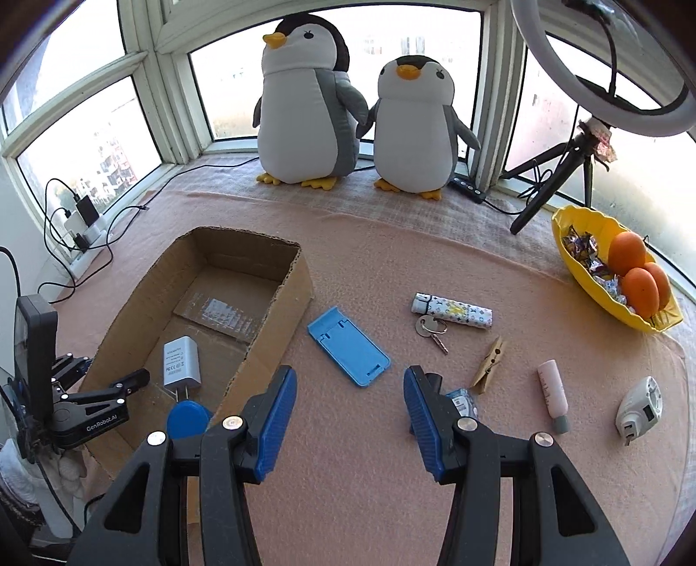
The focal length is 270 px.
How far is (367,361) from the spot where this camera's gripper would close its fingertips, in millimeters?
101

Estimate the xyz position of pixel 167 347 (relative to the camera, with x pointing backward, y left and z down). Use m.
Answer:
(-0.220, 0.180, 0.045)

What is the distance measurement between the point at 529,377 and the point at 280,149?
447mm

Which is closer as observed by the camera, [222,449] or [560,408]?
[222,449]

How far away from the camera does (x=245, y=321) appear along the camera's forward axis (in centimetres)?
25.7

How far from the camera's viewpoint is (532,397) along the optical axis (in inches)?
7.67

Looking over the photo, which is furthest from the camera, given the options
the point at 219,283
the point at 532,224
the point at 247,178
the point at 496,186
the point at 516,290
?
the point at 247,178

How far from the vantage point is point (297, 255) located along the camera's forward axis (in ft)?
0.719

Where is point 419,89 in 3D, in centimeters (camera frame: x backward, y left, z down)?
(-24.7, -8.6, -26.2)

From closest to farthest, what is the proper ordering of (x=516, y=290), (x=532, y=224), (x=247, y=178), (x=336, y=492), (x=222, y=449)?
(x=222, y=449), (x=336, y=492), (x=516, y=290), (x=532, y=224), (x=247, y=178)

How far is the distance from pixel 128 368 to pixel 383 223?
356 millimetres

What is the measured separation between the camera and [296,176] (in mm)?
398

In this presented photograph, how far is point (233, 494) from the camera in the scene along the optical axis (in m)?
0.048

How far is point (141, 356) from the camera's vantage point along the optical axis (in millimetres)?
230

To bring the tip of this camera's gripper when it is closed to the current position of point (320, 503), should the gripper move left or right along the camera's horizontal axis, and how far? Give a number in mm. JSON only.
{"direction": "left", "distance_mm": 23}

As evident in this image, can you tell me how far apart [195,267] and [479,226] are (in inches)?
14.83

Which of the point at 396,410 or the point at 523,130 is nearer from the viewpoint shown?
the point at 396,410

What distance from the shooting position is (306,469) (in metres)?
0.180

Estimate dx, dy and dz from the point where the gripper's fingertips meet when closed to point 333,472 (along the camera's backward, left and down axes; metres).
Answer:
(-0.050, 0.013, 0.095)

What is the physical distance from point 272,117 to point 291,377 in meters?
0.397

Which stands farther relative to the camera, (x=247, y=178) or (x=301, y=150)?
(x=247, y=178)

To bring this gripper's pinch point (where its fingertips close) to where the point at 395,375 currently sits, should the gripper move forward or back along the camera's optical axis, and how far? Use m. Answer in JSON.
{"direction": "forward", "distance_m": 0.093}

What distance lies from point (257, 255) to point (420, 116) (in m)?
0.265

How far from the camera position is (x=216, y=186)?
0.448 m

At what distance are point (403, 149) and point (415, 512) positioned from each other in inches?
15.94

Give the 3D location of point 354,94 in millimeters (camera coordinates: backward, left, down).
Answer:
(-302, -8, -297)

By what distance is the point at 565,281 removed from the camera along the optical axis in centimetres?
26.8
